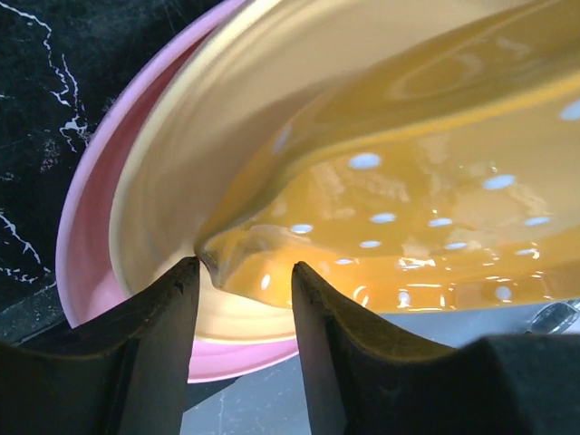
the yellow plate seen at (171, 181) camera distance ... 0.13 m
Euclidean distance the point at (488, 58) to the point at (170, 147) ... 0.10 m
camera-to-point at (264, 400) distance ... 0.31 m
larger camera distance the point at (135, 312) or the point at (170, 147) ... the point at (170, 147)
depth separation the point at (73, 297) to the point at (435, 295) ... 0.08 m
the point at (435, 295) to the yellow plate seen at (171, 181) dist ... 0.14 m
